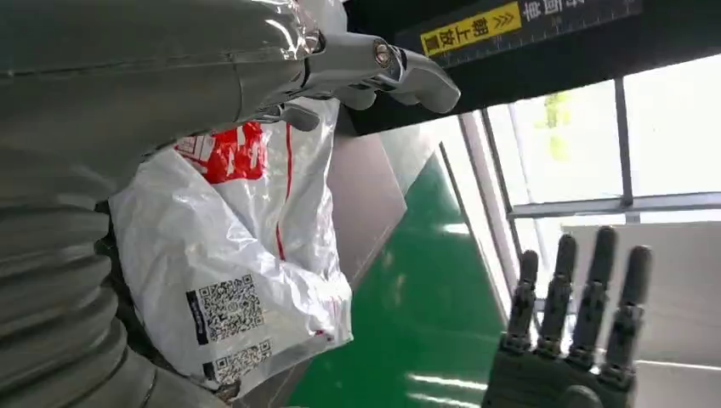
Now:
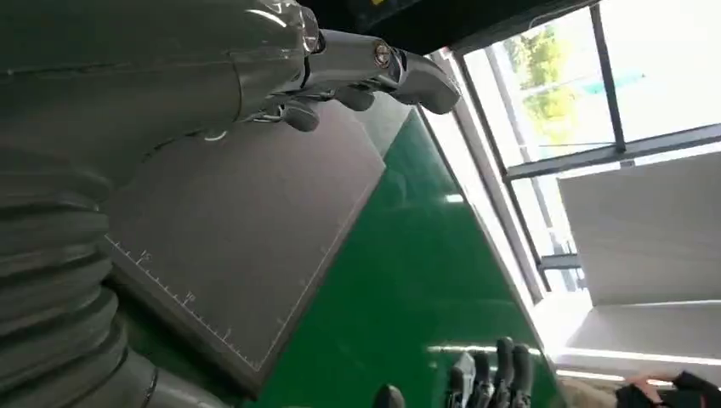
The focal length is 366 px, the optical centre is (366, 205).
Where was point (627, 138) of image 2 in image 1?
[635, 193]
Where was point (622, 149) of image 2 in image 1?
[629, 202]
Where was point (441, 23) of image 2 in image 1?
[492, 83]
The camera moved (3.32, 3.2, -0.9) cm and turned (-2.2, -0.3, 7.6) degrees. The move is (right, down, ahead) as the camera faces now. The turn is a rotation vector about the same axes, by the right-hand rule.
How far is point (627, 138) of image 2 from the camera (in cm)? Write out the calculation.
In image 1: (635, 193)
Lens distortion: small
Corrected for the turn = (635, 193) rotated by (2.2, 0.3, -7.6) degrees = (634, 143)
Shift in x = 634 − 627 = 7 px, too small to triangulate
Estimated depth ≈ 209.2 cm
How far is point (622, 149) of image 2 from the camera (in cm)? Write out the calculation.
In image 1: (629, 202)
Lens distortion: small
Corrected for the turn = (629, 202) rotated by (2.2, 0.3, -7.6) degrees = (629, 153)
Shift in x = 629 − 622 = 7 px, too small to triangulate
Estimated depth ≈ 210.6 cm
